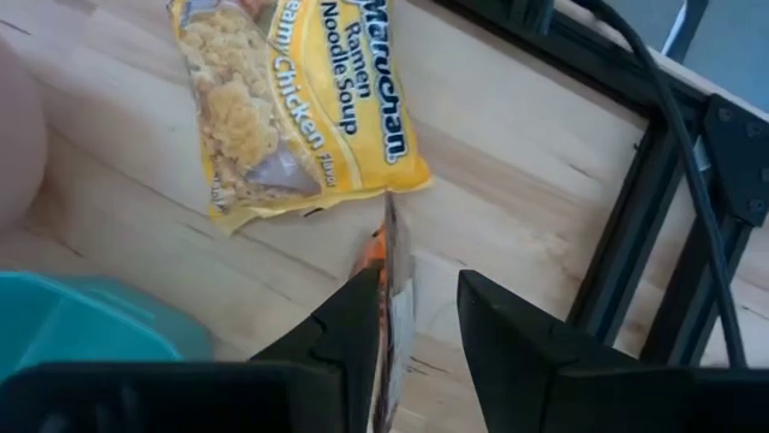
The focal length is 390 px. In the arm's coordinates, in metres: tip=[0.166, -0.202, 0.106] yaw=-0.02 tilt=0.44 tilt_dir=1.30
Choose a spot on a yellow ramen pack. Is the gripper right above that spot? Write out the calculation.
Yellow ramen pack: pixel (308, 138)
Where the gripper would land: (379, 262)
Offset right in the image ≈ -0.038 m
Offset up in the image ≈ 0.061 m
Image right, in the arm's axes = (cos(yaw), sin(yaw)) = (cos(-0.02), sin(-0.02)) = (1.000, -0.020)
Image up, in the arm's axes = (-sin(yaw), cos(yaw)) = (0.020, 1.000)
Move = offset right × image right + offset up × image up = -0.038 × (1.000, -0.020) + 0.061 × (0.020, 1.000) = (-0.037, 0.062) m
Target = tip + move = (0.166, -0.202) + (-0.037, 0.062) = (0.129, -0.140) m
Length of the move = √((-0.037)² + 0.062²) = 0.072 m
Lined up (within 0.02 m)? 0.072 ≥ 0.02, so no
